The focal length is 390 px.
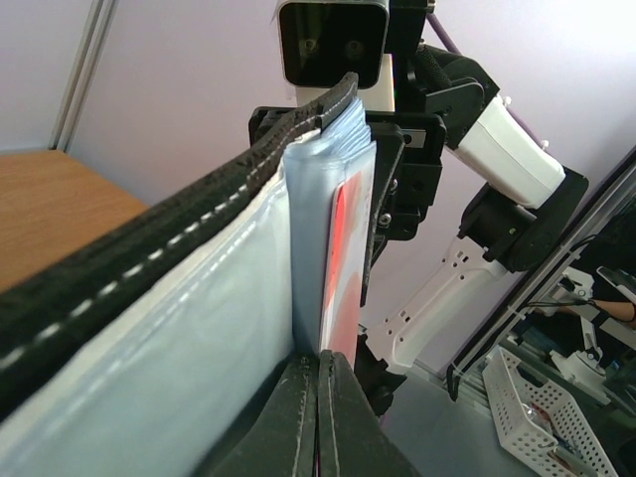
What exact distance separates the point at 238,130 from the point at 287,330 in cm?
75.6

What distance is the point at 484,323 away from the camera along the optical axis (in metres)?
0.809

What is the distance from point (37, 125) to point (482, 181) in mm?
900

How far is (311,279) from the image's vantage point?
0.281 feet

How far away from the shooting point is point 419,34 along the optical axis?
6.29 inches

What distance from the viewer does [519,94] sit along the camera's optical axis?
0.683 metres

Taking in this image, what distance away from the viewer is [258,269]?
0.070 m

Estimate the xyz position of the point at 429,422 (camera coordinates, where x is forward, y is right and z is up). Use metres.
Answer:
(0.707, 0.210, -0.342)

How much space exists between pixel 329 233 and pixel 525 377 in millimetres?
1111

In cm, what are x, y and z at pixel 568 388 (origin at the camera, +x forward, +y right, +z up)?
(115.0, 75.9, -45.5)

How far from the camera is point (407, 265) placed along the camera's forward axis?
0.820 meters

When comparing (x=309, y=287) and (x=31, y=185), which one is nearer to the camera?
(x=309, y=287)

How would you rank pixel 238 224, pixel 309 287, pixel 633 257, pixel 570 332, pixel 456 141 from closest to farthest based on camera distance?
pixel 238 224 → pixel 309 287 → pixel 456 141 → pixel 633 257 → pixel 570 332

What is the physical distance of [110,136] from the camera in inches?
32.97

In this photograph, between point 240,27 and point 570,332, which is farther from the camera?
point 570,332

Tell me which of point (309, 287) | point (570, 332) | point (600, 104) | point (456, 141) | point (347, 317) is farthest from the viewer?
point (570, 332)

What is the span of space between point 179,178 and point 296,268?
816 mm

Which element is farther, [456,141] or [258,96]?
[258,96]

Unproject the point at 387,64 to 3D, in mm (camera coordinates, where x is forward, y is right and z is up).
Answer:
(178, 33, 79)

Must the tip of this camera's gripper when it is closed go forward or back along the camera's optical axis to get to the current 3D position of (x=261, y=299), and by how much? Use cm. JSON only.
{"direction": "back", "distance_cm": 2.2}

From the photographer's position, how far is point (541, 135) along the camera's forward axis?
2.279ft

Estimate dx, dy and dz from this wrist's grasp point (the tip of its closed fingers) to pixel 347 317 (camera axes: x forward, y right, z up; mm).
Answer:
(23, 9, 9)

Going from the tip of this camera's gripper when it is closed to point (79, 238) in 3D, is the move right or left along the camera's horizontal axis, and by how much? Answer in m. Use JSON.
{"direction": "left", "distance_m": 0.387}

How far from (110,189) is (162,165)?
0.116 m

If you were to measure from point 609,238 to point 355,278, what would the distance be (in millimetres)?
728

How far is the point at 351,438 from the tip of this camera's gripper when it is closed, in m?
0.038

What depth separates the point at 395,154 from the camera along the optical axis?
0.173 metres
